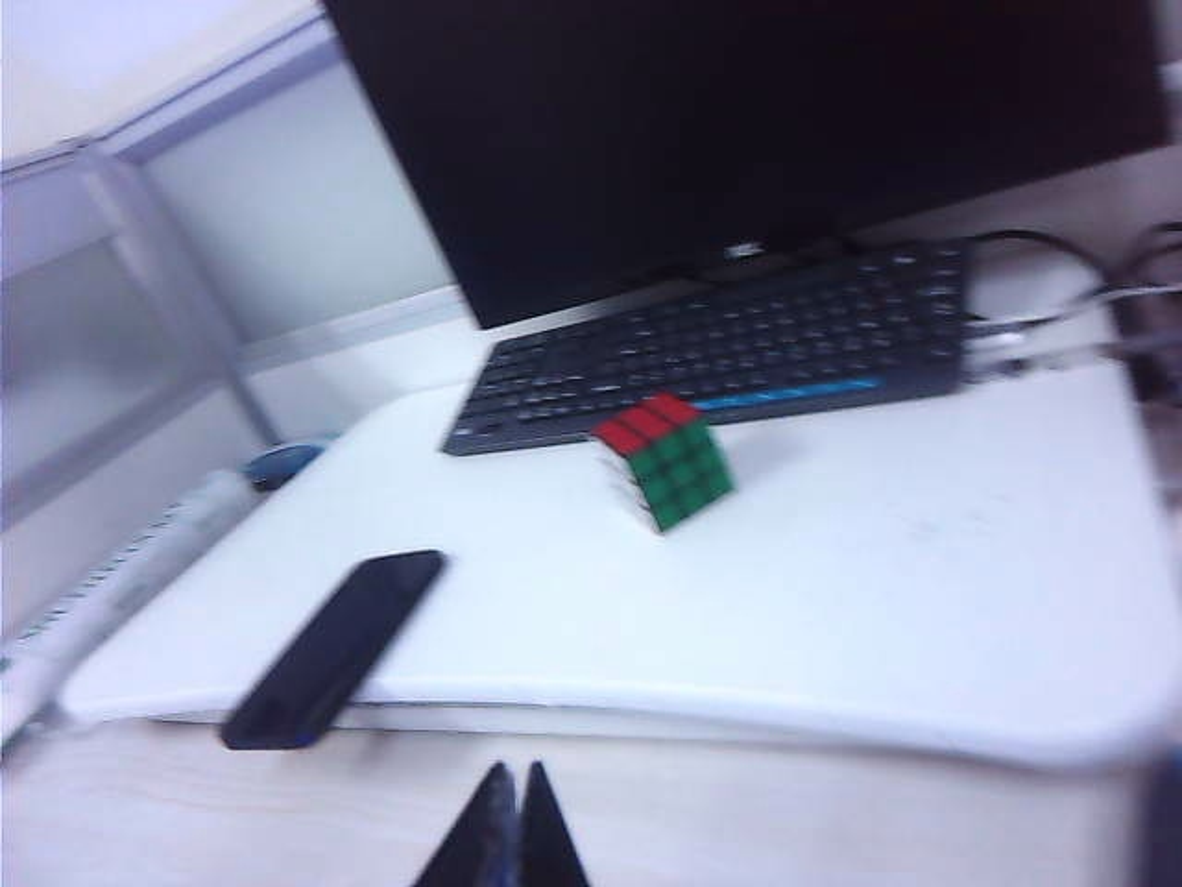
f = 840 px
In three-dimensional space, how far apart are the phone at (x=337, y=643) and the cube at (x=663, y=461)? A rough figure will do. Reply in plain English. Roughly 9 inches.
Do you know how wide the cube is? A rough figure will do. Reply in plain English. 2 inches, roughly.
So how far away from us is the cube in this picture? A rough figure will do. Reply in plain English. Estimated at 19 inches.
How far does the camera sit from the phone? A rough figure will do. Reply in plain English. Approximately 21 inches.
